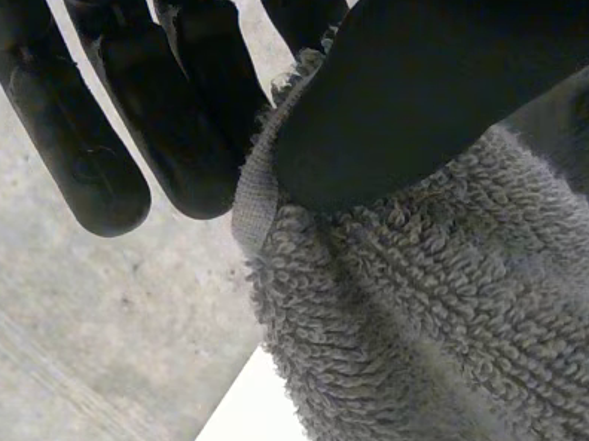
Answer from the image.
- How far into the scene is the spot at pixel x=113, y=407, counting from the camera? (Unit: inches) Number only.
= 22.6
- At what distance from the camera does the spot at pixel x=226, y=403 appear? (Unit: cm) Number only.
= 61.9
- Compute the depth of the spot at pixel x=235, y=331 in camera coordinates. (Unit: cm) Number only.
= 67.2
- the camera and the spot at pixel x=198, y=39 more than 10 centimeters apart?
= yes
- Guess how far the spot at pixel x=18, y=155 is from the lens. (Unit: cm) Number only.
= 59.3
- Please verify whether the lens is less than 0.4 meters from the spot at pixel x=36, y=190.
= no
